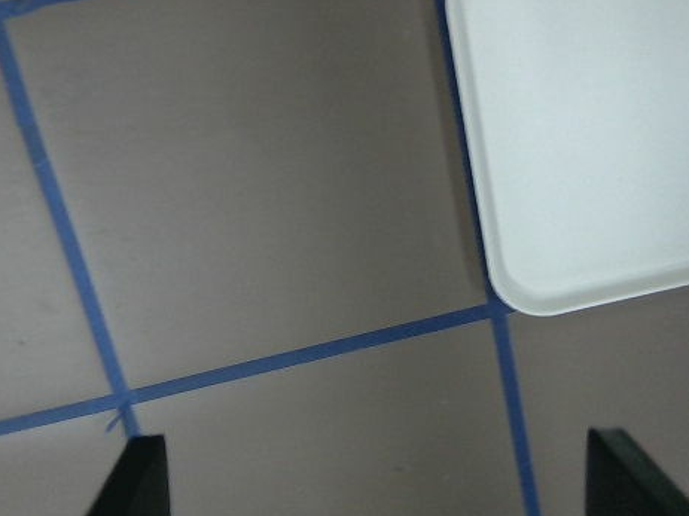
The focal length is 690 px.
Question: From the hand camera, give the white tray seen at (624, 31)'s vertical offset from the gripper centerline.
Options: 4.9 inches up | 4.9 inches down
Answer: 4.9 inches up

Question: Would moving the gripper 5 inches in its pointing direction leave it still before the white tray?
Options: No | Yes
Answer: Yes

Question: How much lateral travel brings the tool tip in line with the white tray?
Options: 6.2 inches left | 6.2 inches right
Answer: 6.2 inches right

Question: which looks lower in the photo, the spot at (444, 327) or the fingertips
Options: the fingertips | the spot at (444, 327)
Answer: the fingertips

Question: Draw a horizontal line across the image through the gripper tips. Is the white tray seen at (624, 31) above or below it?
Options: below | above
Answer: above

